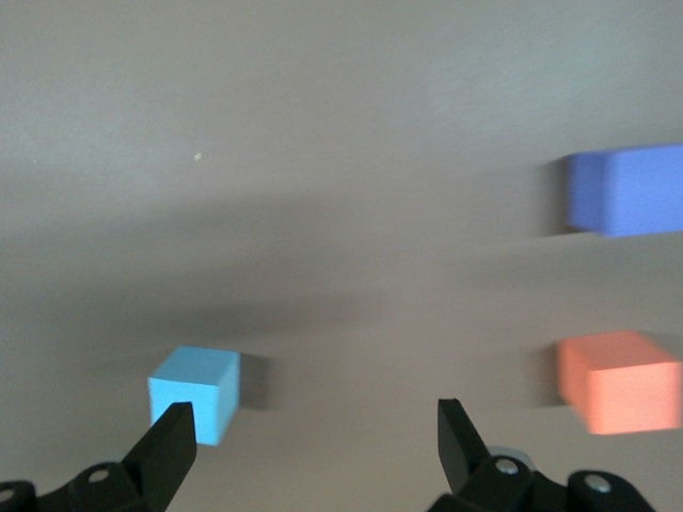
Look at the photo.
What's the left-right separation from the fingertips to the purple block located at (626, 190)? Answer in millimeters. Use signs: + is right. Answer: 205
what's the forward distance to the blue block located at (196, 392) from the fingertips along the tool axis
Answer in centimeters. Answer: 16.2
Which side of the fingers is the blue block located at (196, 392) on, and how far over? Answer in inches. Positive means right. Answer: -4.2
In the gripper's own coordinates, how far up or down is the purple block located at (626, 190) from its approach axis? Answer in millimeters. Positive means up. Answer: 92
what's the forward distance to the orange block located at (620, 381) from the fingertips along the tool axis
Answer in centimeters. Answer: 14.8
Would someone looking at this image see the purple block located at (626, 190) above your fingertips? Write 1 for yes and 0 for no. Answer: 1
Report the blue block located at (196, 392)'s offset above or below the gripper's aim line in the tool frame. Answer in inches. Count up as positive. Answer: -2.7
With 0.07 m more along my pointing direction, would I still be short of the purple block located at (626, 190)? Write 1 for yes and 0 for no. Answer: 1
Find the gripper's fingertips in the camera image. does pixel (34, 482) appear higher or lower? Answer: lower
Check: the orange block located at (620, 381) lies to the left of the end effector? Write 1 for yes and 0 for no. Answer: 0
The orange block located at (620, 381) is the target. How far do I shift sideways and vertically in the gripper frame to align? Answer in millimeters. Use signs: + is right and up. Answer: 228, -55
